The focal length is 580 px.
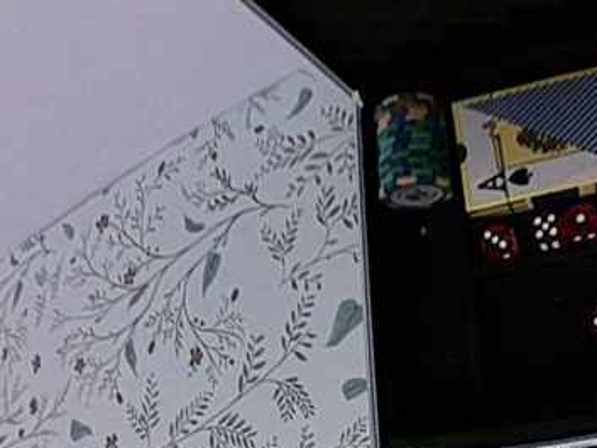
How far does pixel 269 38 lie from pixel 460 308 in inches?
9.10

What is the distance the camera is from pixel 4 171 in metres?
0.472

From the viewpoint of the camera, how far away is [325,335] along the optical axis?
328 mm

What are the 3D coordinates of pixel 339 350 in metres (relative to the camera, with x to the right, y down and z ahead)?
(0.022, 0.071, 0.320)

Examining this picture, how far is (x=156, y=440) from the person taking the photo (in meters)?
0.377

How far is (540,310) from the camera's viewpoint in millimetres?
255

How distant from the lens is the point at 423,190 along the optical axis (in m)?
0.290

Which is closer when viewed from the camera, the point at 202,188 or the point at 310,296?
the point at 310,296

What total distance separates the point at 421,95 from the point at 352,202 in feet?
0.270

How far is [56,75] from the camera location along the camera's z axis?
38.9 cm

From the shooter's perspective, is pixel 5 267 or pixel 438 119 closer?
pixel 438 119

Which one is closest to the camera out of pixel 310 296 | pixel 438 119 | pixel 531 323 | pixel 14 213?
pixel 531 323

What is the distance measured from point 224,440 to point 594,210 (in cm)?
25.4

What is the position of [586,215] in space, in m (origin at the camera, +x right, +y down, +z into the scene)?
(0.133, -0.004, 0.244)

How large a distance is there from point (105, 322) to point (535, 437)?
13.68 inches

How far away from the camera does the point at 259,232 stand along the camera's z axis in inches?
15.21

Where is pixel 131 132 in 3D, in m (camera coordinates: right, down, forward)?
(-0.139, -0.073, 0.458)

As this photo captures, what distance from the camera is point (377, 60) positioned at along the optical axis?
1.018 ft

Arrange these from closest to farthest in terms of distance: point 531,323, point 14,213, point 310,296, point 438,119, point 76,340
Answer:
point 531,323 < point 438,119 < point 310,296 < point 76,340 < point 14,213

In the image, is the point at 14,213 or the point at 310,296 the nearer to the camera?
the point at 310,296

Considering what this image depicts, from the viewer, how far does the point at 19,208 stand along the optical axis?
0.524 metres

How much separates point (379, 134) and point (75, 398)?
33.0 centimetres

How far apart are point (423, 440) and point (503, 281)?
8.7 centimetres
